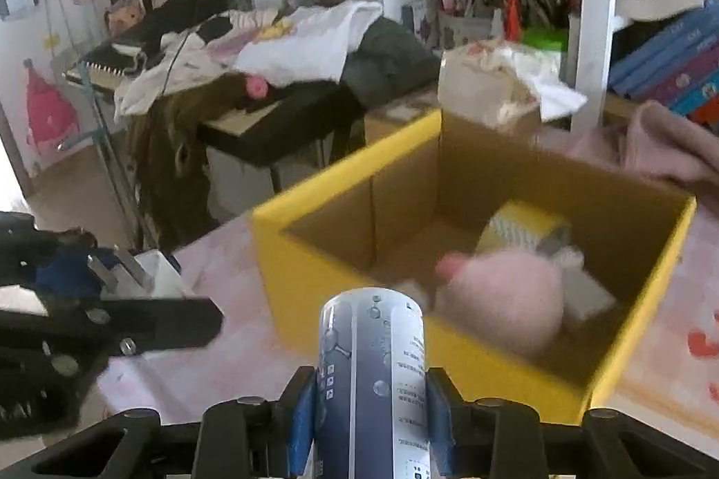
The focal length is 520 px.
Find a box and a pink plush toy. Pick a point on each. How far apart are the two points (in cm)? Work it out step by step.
Box: pixel (379, 216), depth ~ 43.2 cm
Pink plush toy: pixel (506, 297), depth ~ 28.3 cm
Offset in the image plane ~ 8.9 cm
Depth offset = 43.2 - 28.3 = 14.9 cm
Total distance = sqrt(offset in the image plane**2 + depth offset**2) = sqrt(8.9**2 + 14.9**2) = 17.4 cm
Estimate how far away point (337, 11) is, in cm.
73.2
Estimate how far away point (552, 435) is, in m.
0.084
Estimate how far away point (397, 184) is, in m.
0.432
